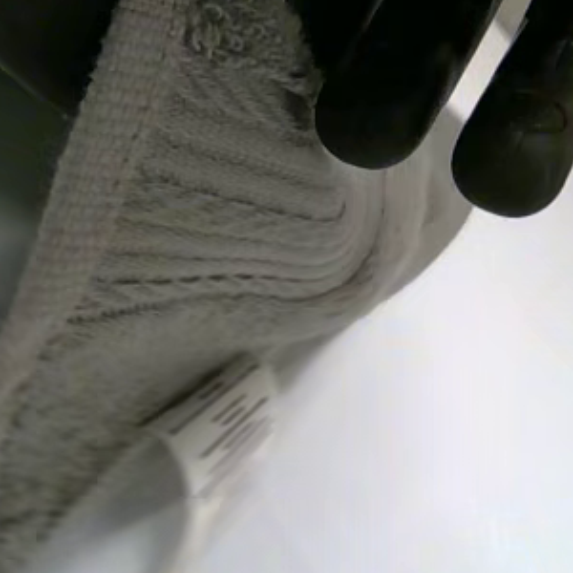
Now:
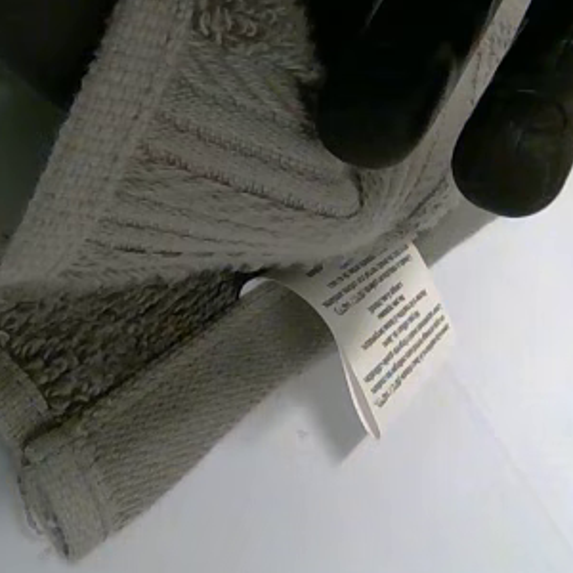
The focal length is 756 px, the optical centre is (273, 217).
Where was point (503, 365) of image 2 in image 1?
[350, 539]
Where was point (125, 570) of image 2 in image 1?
out of view
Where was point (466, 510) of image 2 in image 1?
out of view
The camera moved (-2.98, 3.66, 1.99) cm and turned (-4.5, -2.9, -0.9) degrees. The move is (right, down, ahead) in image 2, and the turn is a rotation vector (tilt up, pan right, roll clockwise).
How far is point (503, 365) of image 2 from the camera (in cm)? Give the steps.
Same point in image 1: (350, 539)
Lens distortion: small
With the camera's turn undone = (350, 539) rotated by (4.5, 2.9, 0.9) degrees = (382, 474)
Parallax in x = 382 - 503 = -121 px
Pixels from centre = 382 - 273 = 109 px
Depth = (focal length · move right - pixels from centre · move ahead) / parallax = (756 · (-2.98) - 109 · 1.99) / (-121) = (-2252.88 - 216.91) / (-121) = -2469.79 / (-121) = 20.4 cm
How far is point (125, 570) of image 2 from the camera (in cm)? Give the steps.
Same point in image 1: out of view, so can't triangulate
Depth ≈ 11.8 cm
